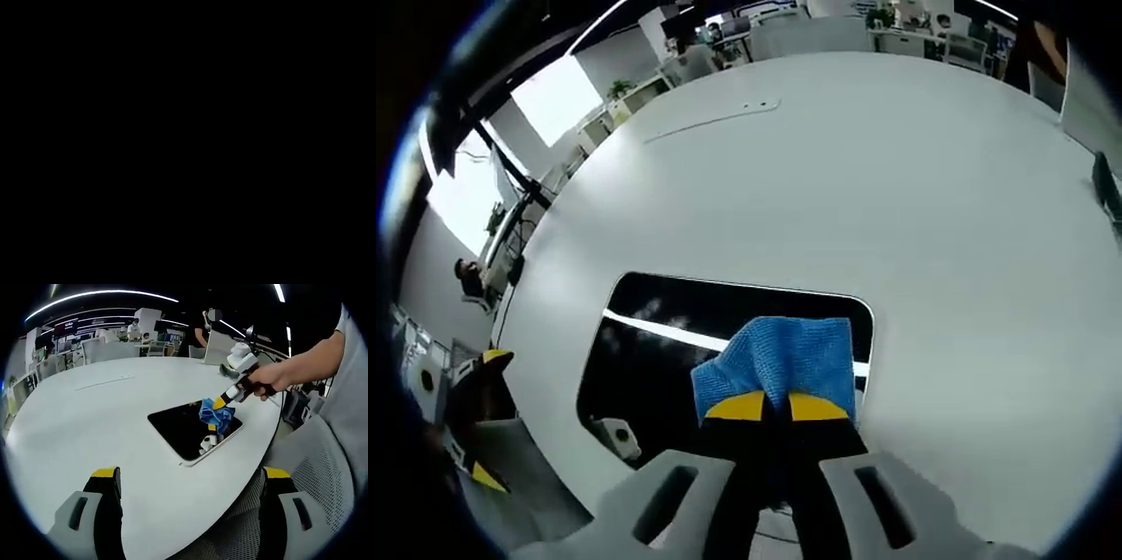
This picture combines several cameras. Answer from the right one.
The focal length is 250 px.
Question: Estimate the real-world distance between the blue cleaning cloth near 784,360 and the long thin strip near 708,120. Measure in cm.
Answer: Around 44.0 cm.

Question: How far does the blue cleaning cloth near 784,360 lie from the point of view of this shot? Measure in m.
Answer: Around 0.106 m.

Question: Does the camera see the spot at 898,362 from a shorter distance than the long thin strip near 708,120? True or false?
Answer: True.

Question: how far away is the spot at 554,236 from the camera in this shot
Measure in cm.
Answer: Around 37.7 cm.

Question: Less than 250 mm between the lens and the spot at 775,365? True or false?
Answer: True.

